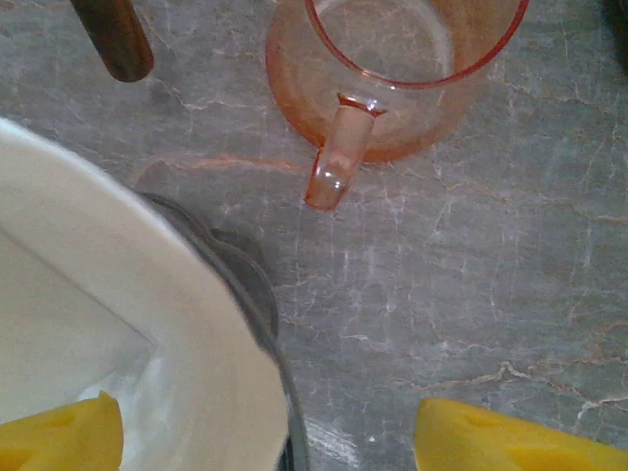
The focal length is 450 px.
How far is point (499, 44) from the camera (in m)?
0.144
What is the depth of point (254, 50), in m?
0.232
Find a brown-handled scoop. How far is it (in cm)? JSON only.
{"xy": [103, 6], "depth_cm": 16.8}
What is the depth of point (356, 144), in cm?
16.2
